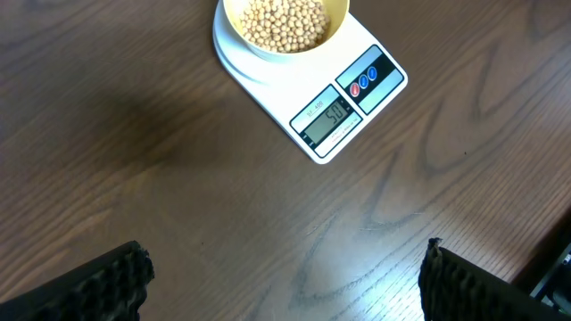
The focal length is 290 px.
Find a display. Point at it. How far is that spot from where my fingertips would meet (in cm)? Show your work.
Where the fingertips would meet: at (284, 263), depth ≈ 9.5 cm
Display: at (334, 115), depth ≈ 32.7 cm
Forward = object depth - fingertip depth = 32.7 - 9.5 = 23.2 cm
Right of the fingertips ≈ 5.3 cm
Down from the fingertips ≈ -8.5 cm
Total distance = √(forward² + right² + down²) = √(23.2² + 5.3² + (-8.5)²) = 25.3 cm
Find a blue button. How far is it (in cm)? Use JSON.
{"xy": [371, 72], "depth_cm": 33.6}
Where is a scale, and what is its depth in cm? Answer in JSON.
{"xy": [324, 94], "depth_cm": 32.7}
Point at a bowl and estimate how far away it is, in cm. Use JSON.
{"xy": [284, 57], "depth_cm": 27.7}
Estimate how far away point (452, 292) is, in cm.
8.2
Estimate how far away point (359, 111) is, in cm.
33.2
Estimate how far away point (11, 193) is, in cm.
31.6
